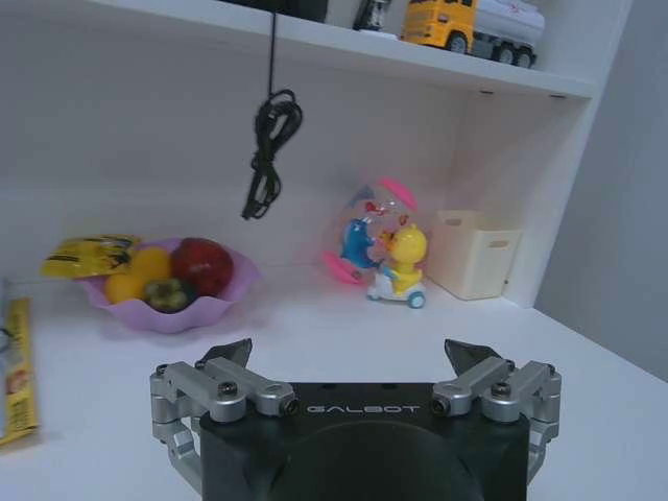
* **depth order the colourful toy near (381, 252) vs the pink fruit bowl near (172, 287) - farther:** colourful toy
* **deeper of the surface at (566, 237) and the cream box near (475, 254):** surface at (566, 237)
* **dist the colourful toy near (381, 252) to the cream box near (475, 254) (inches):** 5.9
